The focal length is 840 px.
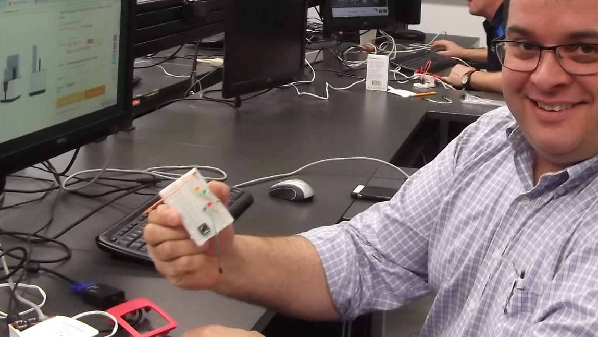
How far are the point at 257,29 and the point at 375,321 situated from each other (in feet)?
3.51

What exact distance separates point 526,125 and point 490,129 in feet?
0.68

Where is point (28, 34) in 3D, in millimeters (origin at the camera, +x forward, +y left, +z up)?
(1459, 456, 227)

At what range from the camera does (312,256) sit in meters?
1.46

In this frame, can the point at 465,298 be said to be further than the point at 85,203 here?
No

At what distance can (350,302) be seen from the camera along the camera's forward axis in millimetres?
1490

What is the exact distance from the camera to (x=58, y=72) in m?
1.57

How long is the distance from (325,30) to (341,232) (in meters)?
2.24

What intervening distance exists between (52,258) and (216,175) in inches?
22.8

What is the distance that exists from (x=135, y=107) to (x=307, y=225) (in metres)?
1.08

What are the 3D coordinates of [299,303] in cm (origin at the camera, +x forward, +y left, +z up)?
(143, 0, -23)

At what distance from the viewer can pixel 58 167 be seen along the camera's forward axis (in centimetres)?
200

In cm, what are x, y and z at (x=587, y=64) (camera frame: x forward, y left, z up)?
(118, -42, 15)

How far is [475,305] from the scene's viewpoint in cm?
129

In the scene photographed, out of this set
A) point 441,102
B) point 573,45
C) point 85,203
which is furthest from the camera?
point 441,102

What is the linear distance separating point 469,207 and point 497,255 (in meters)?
0.14

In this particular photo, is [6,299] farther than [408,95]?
No

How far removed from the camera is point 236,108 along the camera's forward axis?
2.71m

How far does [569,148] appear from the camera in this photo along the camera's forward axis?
3.97 feet

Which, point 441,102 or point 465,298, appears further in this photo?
point 441,102

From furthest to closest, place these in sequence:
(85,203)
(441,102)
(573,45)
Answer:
1. (441,102)
2. (85,203)
3. (573,45)

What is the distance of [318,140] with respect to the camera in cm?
237

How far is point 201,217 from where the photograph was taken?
3.97ft
